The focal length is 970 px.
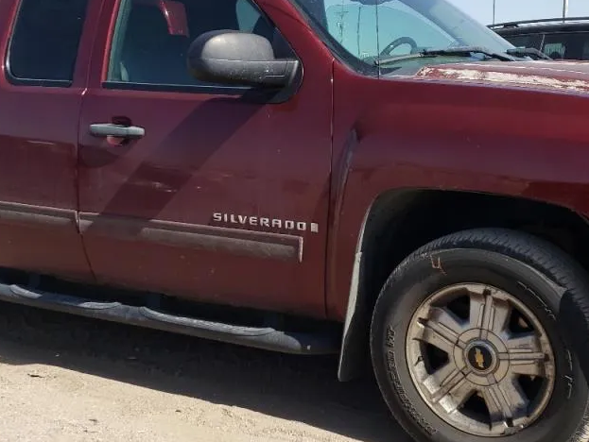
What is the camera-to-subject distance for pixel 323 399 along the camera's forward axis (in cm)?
430

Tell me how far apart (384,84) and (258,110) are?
0.53 metres

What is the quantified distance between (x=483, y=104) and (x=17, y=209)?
227cm

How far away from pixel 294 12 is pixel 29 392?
2.06m

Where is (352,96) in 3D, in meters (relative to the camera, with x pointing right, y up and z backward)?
(0.21, 0.46, -3.59)

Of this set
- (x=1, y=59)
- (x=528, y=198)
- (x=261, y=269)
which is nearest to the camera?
(x=528, y=198)

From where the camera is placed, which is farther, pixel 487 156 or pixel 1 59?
pixel 1 59

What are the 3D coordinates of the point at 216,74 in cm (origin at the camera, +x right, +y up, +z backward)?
(-29, 54, -355)

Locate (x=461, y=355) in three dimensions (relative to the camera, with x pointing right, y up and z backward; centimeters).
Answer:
(60, -48, -349)

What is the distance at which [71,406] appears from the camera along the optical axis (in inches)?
165

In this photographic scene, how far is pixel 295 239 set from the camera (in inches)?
146

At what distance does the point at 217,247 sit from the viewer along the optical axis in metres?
3.91

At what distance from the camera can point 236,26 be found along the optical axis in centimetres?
403

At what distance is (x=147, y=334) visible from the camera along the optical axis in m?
5.27

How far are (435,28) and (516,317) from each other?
1531 mm

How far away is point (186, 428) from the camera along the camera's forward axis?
3.94 meters

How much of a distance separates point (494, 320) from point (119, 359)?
2200mm

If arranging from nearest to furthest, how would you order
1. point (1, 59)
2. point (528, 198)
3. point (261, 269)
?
1. point (528, 198)
2. point (261, 269)
3. point (1, 59)

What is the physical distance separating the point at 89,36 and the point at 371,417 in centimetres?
208

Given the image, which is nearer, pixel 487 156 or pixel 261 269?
pixel 487 156

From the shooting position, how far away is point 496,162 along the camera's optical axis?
324 cm

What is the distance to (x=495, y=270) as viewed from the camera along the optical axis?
3321 millimetres

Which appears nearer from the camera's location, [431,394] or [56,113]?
[431,394]
